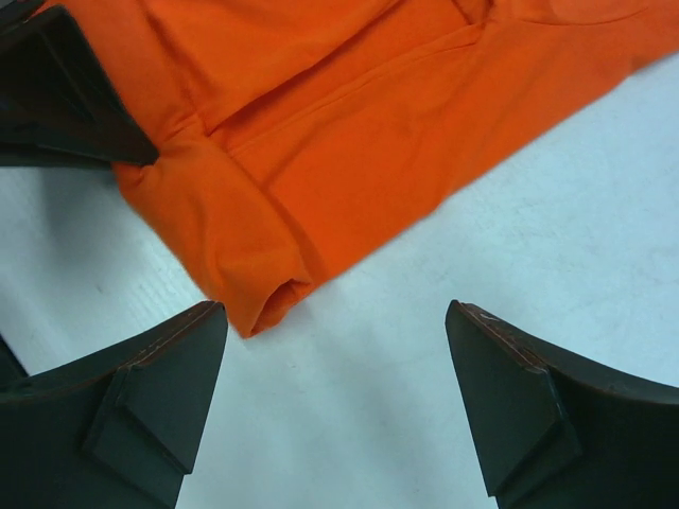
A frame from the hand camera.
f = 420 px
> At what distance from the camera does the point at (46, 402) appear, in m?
0.061 m.
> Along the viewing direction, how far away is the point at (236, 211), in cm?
21.8 cm.
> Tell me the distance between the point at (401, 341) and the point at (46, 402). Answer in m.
0.216 m.
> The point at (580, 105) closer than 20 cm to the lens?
No.
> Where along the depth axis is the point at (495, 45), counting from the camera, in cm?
26.2 cm.
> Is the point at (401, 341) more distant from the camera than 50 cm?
No.
